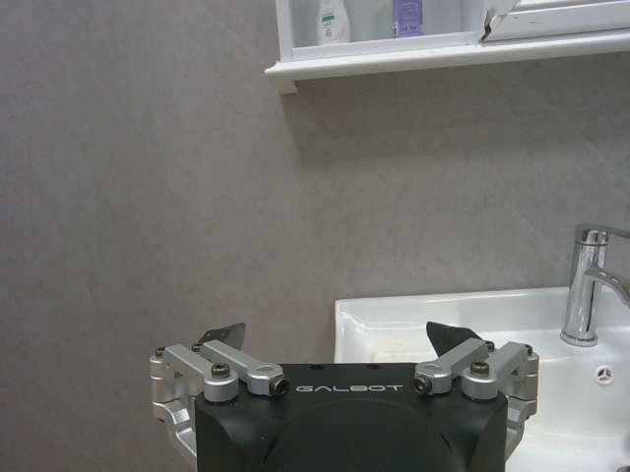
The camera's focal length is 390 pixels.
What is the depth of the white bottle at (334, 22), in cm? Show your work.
True span ≈ 4.3 cm
Opposite edges: (318, 22), (348, 22)
Apparent span = 348 - 318 = 30 px
Distance from the camera = focal length · true span / apparent span = 390 · 4.3 / 30 = 55.9 cm
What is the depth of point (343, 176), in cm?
66.7
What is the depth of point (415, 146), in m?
0.65
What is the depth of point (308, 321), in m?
0.72
